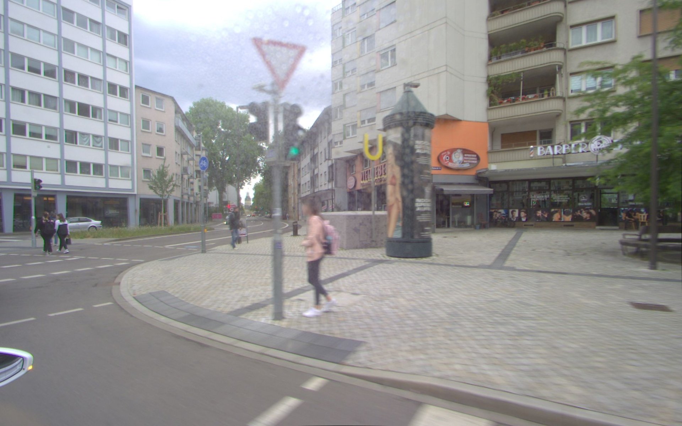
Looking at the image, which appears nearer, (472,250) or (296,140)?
(296,140)

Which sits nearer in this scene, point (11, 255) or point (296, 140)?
point (296, 140)

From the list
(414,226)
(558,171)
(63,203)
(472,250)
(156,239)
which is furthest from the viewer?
(63,203)

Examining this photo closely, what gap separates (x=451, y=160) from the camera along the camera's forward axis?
72.0 ft

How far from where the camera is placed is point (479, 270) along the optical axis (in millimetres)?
9026

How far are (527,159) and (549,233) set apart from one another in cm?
501

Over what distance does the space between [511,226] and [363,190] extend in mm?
16963

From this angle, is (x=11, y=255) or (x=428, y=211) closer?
(x=428, y=211)

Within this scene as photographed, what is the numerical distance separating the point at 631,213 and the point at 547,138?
6.79m

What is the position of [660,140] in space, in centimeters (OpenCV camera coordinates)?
(801, -190, 875)

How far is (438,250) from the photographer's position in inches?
496

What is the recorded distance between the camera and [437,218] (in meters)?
24.4

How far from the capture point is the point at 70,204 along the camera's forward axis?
121 feet

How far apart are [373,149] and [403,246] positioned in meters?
21.0

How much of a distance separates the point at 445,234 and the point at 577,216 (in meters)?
8.41

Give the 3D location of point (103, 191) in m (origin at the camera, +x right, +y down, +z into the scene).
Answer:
(-24.95, -2.80, 36.54)

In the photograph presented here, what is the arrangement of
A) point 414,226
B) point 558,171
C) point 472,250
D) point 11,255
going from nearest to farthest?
1. point 414,226
2. point 472,250
3. point 11,255
4. point 558,171

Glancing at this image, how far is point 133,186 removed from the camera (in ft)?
128

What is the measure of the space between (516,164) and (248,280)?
19.6m

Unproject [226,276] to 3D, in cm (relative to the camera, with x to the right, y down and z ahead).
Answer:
(-293, 138, 888)

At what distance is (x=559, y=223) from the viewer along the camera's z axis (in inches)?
847

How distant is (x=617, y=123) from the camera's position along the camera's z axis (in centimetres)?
1149

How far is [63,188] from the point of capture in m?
33.3
